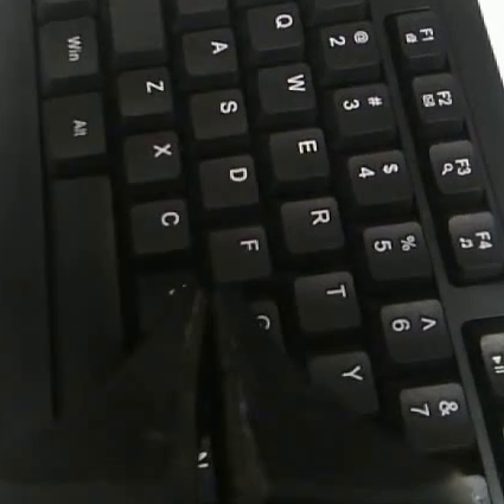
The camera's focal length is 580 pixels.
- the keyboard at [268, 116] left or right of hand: right
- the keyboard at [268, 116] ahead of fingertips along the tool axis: 2.1 inches
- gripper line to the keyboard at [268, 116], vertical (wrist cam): 1.5 inches up
